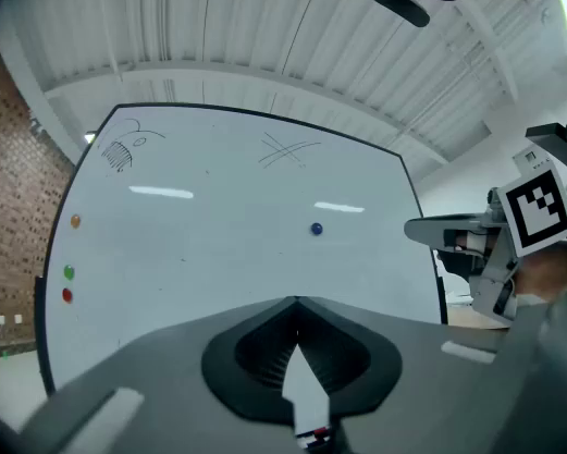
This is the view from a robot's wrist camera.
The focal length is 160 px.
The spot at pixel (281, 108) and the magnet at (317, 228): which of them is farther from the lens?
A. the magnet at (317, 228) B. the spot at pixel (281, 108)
B
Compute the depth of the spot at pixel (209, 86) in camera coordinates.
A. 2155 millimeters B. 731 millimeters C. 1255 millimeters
C
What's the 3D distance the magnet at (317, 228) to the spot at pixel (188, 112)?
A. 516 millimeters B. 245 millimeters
A
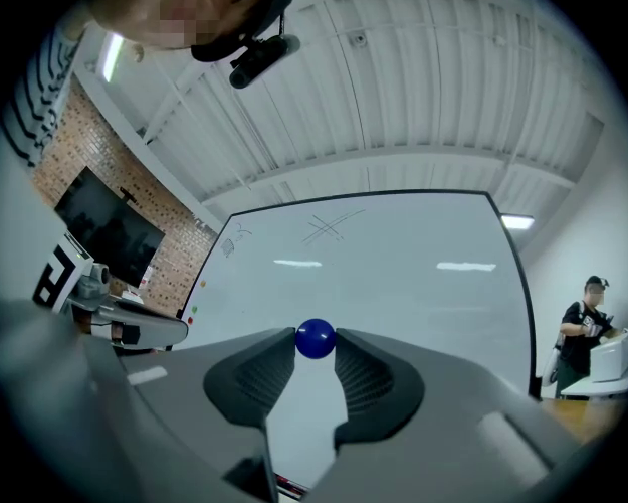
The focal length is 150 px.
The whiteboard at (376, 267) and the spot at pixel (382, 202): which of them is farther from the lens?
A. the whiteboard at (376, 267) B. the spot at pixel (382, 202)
B
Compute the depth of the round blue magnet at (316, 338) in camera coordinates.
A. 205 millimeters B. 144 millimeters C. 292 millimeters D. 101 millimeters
D
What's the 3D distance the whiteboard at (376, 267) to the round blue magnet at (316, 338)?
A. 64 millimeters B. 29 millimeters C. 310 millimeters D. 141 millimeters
C
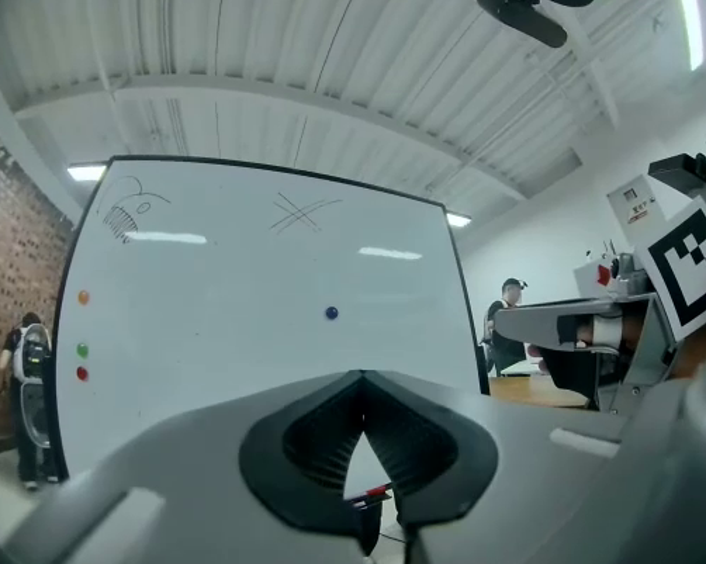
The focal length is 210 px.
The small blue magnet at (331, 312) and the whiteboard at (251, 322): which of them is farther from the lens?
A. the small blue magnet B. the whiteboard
A
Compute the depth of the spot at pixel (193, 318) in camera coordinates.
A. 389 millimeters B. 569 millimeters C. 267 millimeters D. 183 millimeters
A
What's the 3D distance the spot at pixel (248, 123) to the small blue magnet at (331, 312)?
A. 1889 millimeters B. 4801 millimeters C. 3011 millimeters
A
